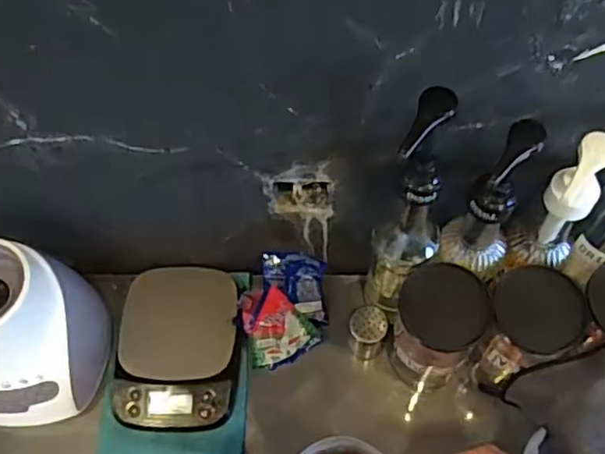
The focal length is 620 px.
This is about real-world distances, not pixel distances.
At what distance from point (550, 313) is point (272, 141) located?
326 mm

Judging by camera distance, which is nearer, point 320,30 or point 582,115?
point 320,30

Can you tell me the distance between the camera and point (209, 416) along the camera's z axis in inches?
29.37

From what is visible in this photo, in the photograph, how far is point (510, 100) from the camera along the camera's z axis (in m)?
0.513

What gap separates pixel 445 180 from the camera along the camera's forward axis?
619mm

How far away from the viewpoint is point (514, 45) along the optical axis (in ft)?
1.534

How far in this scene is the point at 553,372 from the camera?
57.4cm

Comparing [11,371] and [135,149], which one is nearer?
[135,149]

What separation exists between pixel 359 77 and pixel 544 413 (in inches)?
13.35

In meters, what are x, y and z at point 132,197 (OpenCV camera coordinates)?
(-0.183, -0.032, 0.673)

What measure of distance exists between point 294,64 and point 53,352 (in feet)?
1.382

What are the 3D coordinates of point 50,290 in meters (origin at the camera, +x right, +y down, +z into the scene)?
(-0.268, 0.068, 0.665)

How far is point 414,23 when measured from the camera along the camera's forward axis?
17.76 inches

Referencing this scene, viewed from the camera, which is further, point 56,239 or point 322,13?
point 56,239

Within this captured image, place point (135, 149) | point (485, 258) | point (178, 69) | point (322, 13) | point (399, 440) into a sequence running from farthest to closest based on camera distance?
point (399, 440) → point (485, 258) → point (135, 149) → point (178, 69) → point (322, 13)

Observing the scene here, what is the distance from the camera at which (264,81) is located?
0.505 metres

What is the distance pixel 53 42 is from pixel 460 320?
454 millimetres

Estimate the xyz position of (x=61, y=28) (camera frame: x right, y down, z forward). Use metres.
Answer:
(-0.181, -0.149, 0.470)

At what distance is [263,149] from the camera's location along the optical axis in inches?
23.24

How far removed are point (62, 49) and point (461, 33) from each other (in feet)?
1.005

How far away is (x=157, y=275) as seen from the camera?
935 millimetres

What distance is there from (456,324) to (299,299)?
0.222 m

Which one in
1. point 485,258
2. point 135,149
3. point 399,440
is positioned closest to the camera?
point 135,149
